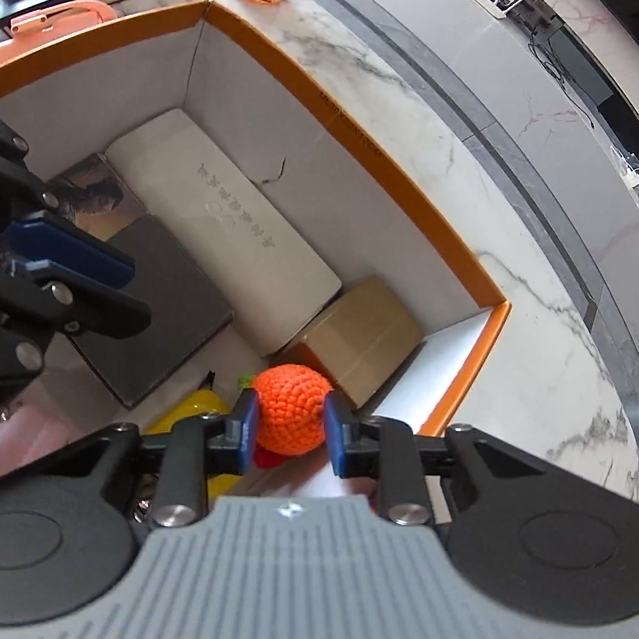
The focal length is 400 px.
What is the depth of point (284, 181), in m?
0.212
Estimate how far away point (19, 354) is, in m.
0.072
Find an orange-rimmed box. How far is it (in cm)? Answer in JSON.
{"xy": [465, 250], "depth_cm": 16.2}
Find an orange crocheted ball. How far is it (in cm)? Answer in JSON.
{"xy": [292, 414], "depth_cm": 14.0}
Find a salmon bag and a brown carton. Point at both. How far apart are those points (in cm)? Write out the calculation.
Salmon bag: at (54, 16), depth ≈ 21.1 cm
Brown carton: at (364, 341), depth ≈ 19.2 cm
Gap in the image plane ≈ 33.7 cm
Depth gap = 21.1 − 19.2 = 1.9 cm
Total distance = √(gap in the image plane² + depth gap²) = √(33.7² + 1.9²) = 33.8 cm
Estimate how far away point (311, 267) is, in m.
0.226
